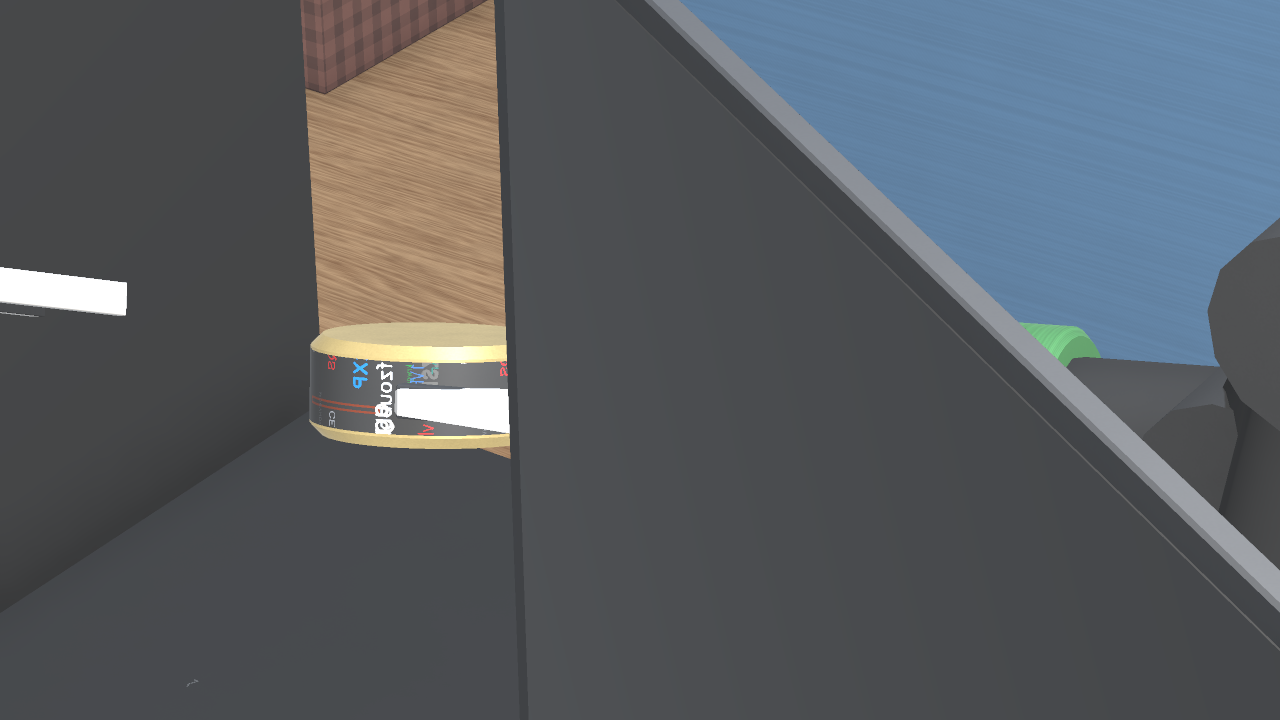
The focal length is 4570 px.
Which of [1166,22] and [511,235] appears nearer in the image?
[511,235]

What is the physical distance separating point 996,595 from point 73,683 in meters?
0.806

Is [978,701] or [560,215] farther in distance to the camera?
[560,215]

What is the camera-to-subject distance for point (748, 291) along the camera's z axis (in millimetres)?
1140

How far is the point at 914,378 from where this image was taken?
1.054 m

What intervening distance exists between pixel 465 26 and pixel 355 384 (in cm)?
266.8

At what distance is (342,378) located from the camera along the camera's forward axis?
1560 millimetres

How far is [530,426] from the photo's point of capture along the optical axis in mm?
1324

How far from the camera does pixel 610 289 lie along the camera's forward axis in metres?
1.235

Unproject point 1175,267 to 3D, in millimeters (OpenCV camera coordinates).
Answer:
(223, -39, 1903)

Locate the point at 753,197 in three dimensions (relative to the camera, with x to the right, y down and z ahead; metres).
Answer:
(0.028, -0.040, 1.124)

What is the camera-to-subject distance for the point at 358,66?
13.475 ft

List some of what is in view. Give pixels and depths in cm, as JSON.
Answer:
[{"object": "can", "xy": [392, 359], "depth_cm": 154.9}]

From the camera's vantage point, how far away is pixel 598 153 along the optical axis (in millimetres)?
1222

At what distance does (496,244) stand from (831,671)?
2.696 metres

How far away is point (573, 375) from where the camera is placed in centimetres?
127.9

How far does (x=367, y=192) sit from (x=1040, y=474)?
115.62 inches

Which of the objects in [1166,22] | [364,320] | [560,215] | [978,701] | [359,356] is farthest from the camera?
[364,320]
